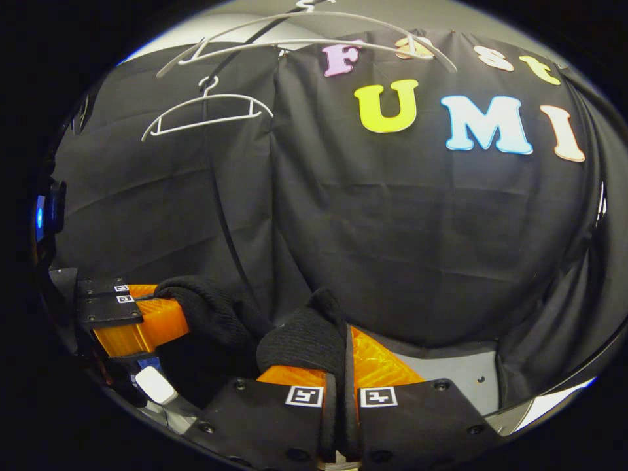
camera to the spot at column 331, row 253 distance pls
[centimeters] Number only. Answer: 101.6
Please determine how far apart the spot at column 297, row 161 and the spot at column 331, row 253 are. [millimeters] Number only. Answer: 557
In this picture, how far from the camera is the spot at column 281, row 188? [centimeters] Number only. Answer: 108.7
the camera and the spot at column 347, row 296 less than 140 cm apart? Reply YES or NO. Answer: YES
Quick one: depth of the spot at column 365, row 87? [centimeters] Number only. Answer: 70.9
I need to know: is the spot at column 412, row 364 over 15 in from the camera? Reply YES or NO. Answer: YES
